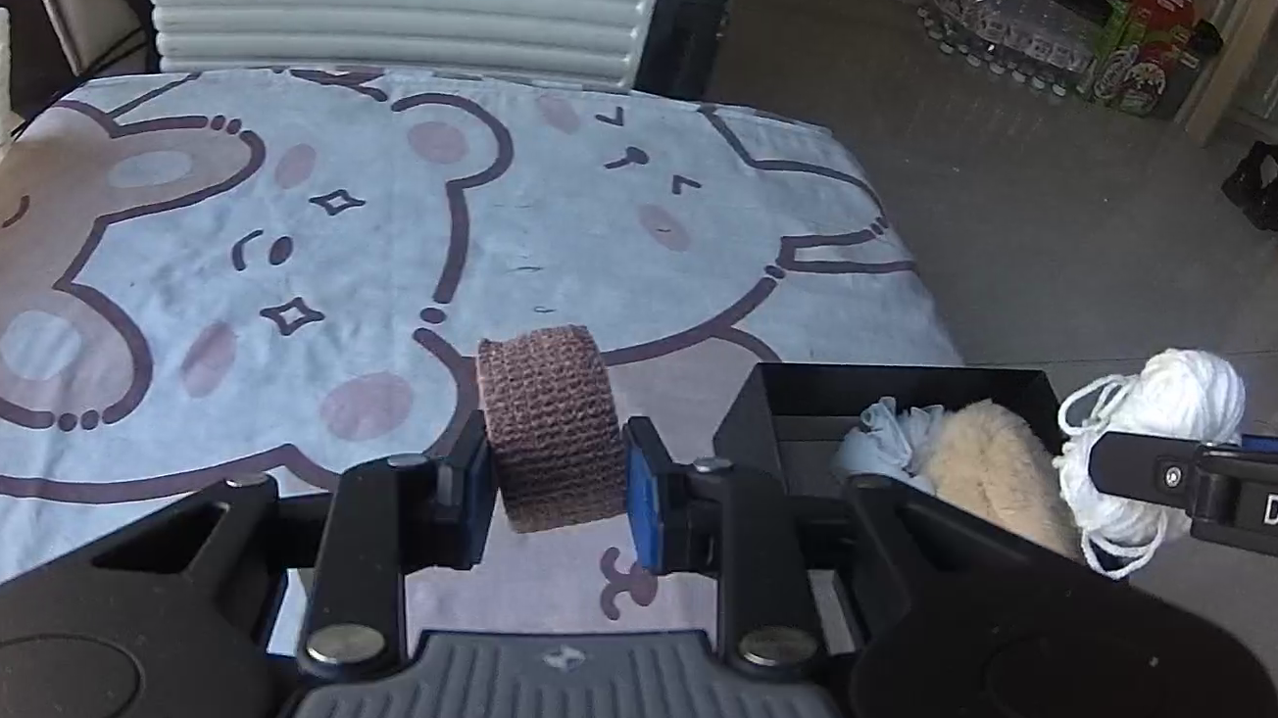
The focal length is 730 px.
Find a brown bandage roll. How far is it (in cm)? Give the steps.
Pixel: (544, 388)
Edges: (534, 332), (571, 524)
Apparent span = sqrt((571 - 534)**2 + (524 - 332)**2) = 196 px
True span ~ 3.9 cm
Distance = focal length * true span / apparent span = 730 * 3.9 / 196 = 14.5 cm
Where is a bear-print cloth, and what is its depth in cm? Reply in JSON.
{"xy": [196, 282], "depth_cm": 41.3}
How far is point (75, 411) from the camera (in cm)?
33.6
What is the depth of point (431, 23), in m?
0.57
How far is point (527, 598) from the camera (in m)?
0.31
